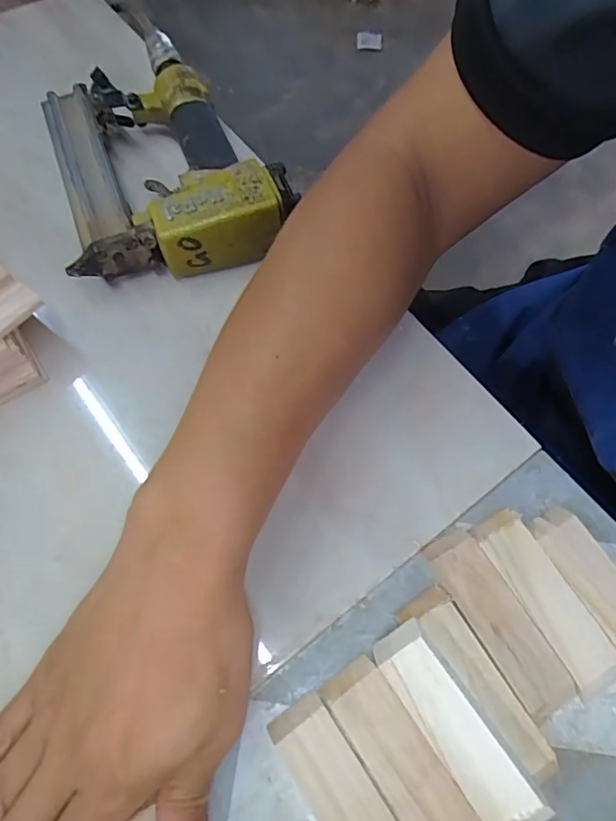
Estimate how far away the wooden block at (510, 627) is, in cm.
26.5
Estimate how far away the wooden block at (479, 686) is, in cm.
25.2
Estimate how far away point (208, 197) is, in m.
0.35
